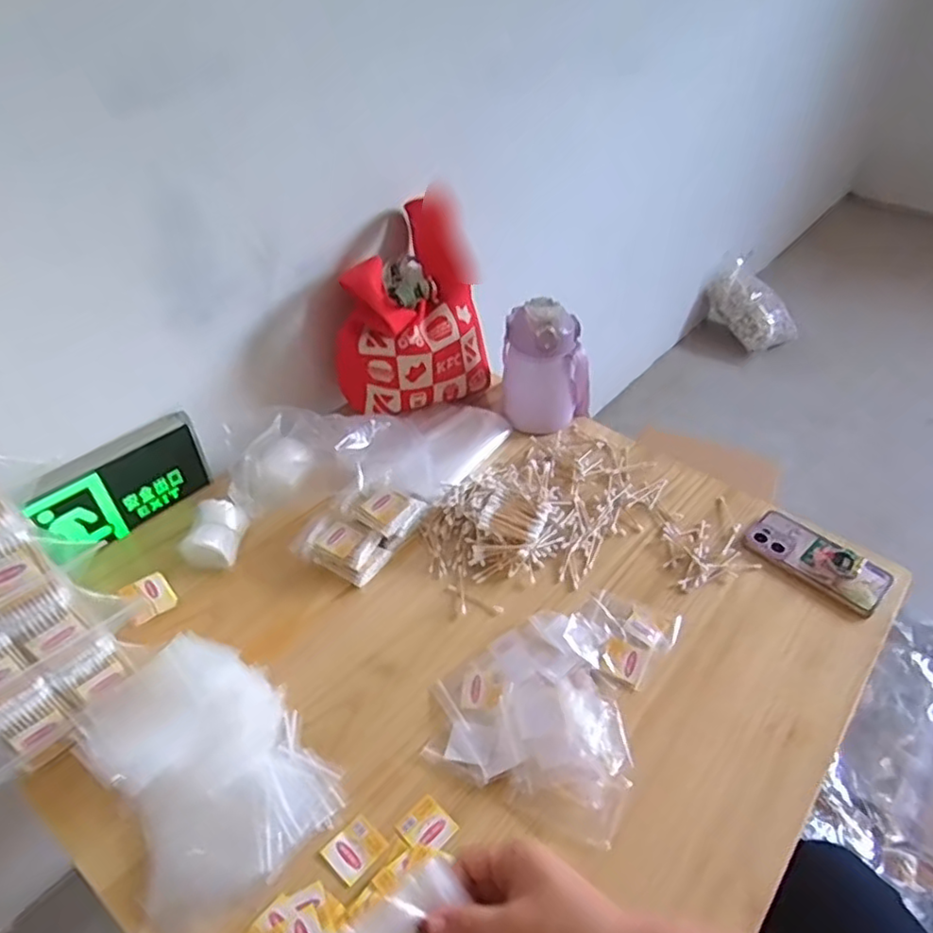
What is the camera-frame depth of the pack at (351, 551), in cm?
73.7
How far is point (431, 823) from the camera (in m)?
0.546
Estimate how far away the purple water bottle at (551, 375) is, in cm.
88.1
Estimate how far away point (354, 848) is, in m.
0.533
